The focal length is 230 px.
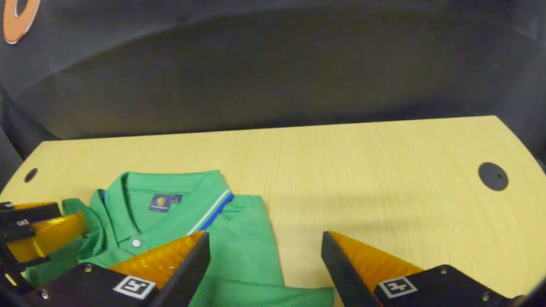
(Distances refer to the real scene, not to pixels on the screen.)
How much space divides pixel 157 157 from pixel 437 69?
43.1 centimetres

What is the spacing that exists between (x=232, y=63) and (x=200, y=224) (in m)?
0.215

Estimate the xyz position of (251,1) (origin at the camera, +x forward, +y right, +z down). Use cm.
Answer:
(19.5, -2.1, -18.7)

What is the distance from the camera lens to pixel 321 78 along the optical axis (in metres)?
0.268

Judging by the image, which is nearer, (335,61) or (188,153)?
(335,61)

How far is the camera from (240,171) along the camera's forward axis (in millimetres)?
280

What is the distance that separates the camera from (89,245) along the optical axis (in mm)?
174

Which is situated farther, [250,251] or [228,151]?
[228,151]

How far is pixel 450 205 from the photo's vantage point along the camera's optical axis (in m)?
0.195

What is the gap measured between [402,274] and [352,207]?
14.0 cm

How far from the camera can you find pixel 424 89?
0.260m

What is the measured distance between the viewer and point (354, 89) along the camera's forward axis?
10.86 inches

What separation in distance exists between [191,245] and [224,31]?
9.73 inches

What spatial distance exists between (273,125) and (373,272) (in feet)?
0.897

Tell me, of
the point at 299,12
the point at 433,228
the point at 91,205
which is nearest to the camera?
the point at 433,228

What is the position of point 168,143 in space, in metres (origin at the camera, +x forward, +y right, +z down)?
(0.330, -0.163, -0.015)

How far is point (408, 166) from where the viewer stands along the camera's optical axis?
246 millimetres

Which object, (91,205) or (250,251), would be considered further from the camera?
(91,205)

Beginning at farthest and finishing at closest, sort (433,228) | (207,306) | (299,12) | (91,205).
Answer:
(91,205) > (299,12) > (433,228) > (207,306)

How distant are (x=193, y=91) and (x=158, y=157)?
124 mm

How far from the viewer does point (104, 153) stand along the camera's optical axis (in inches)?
13.08

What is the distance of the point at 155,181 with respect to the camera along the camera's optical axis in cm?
26.6

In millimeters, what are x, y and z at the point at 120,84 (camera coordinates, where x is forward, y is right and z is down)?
(284, -240, -119)
